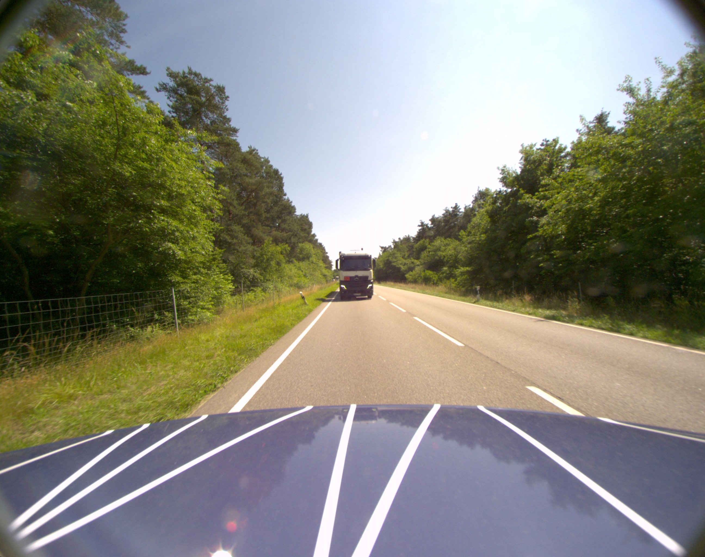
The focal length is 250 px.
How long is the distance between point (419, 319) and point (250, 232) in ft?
81.8

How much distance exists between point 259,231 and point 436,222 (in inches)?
1982

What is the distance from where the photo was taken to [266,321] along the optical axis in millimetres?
10290

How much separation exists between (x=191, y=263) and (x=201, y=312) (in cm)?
227

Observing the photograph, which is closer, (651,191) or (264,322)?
(264,322)

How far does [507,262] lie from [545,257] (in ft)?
19.4

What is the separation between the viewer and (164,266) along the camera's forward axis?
1141 cm

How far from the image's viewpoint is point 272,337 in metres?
7.05

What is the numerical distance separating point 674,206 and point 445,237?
155 feet

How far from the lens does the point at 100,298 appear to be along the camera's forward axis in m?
11.7

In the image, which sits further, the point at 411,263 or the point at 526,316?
the point at 411,263

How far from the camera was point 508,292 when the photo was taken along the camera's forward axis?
18.4 m

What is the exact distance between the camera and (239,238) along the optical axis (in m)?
21.9

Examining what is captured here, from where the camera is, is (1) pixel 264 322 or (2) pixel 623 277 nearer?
(1) pixel 264 322

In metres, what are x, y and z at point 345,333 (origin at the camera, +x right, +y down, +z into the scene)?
(-0.25, 1.60, 7.56)

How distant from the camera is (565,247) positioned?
13515 mm

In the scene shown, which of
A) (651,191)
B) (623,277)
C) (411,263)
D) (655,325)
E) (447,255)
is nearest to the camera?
(655,325)

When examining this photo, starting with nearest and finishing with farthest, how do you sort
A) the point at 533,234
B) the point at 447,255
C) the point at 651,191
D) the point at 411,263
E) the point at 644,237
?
the point at 644,237
the point at 651,191
the point at 533,234
the point at 447,255
the point at 411,263

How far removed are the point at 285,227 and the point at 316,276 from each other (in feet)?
75.0

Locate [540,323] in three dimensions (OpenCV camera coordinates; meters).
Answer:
(6.21, 1.39, 8.23)

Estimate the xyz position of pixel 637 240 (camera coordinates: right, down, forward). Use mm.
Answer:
(10405, -1510, 9092)

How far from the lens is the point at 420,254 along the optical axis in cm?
5587

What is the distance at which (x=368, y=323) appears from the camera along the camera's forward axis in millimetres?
9109
